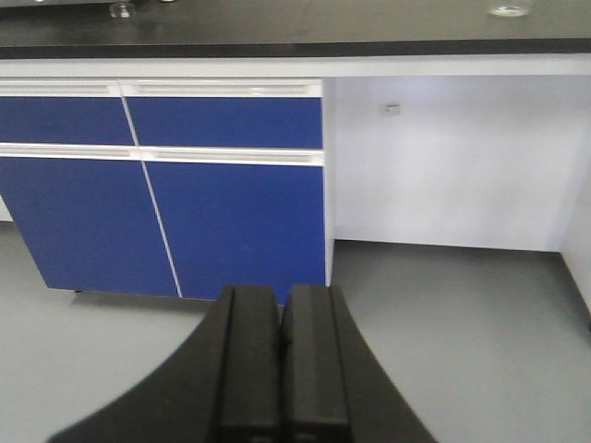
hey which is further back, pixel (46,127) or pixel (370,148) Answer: pixel (370,148)
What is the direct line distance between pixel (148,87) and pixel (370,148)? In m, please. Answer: 0.64
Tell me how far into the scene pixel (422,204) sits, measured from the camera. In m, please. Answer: 1.35
